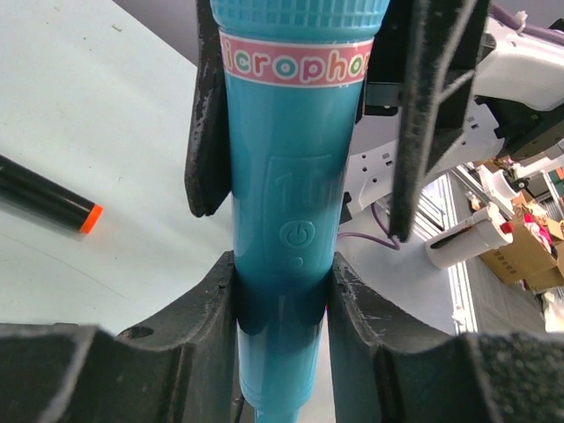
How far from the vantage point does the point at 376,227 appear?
78.2cm

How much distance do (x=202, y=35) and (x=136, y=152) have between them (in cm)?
42.6

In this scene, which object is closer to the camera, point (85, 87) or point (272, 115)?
point (272, 115)

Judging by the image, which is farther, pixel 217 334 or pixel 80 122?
pixel 80 122

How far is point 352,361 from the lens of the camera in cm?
8.3

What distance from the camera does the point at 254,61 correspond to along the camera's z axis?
80 millimetres

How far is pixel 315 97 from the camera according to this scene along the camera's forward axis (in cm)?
8.2

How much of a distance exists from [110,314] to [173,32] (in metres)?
0.522

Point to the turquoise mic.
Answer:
[293,176]

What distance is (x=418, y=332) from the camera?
7.1 centimetres

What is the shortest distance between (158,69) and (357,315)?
615mm

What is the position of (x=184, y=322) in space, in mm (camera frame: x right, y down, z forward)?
(-21, 23, 80)

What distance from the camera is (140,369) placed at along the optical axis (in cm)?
4.7

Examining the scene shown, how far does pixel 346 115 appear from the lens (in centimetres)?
8.9

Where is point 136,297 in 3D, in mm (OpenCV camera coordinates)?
(-154, 91, 405)

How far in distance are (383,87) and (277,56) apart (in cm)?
9.3

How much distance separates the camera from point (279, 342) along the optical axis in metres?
0.126

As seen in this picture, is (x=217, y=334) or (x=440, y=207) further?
(x=440, y=207)
